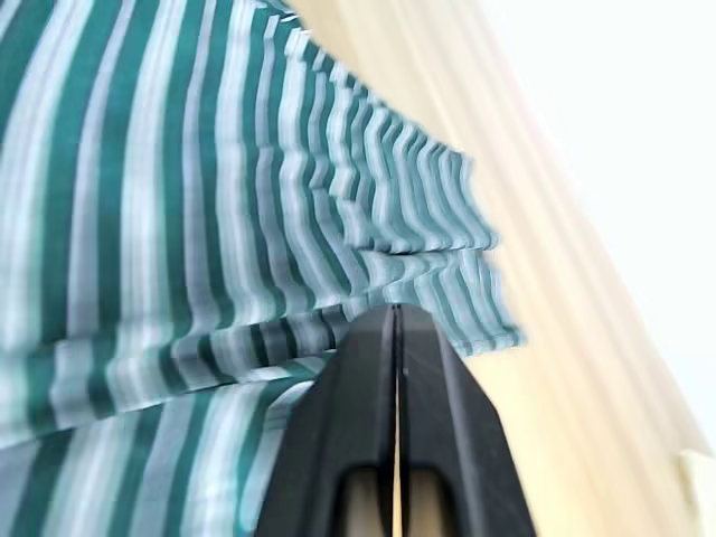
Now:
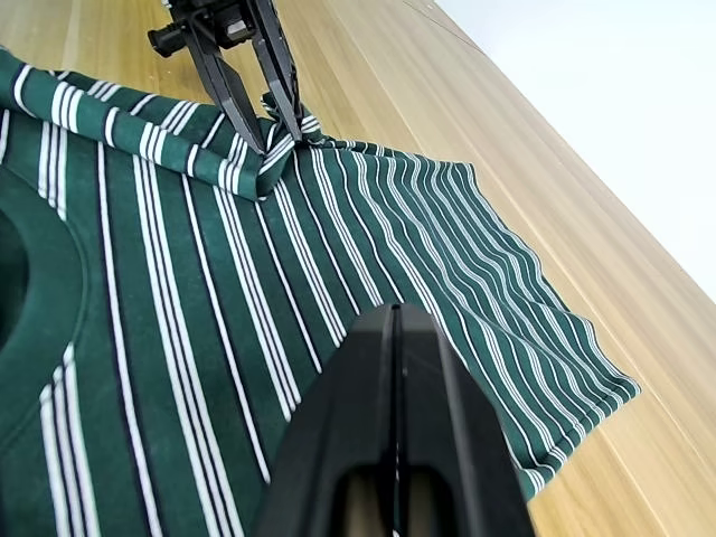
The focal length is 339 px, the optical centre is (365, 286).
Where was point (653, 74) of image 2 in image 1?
[628, 44]
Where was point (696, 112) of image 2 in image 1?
[657, 93]
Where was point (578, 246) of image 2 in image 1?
[512, 203]
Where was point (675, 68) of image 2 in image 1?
[649, 43]
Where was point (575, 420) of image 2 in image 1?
hidden
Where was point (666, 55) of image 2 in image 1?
[644, 26]
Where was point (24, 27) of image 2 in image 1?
out of view
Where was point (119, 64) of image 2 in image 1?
out of view
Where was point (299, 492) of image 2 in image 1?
on the gripper
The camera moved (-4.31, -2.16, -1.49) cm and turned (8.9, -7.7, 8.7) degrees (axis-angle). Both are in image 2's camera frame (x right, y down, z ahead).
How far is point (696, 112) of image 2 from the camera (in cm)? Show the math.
Same point in image 1: (657, 93)
Lens distortion: too large to triangulate
Depth by eye ≈ 56.5 cm
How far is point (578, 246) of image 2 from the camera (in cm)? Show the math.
Same point in image 1: (512, 203)
Lens distortion: small
Without the rotation = (512, 203) rotated by (-8.9, 7.7, -8.7) degrees = (553, 228)
Shift in x = 553 − 578 = -25 px
Pixels from centre = 553 − 365 = 188 px
Depth = (focal length × move right − pixels from centre × move ahead) / shift = (339 × (-4.31) − 188 × (-1.49)) / (-25) = (-1461.09 − (-280.12)) / (-25) = -1180.97 / (-25) = 47.2 cm
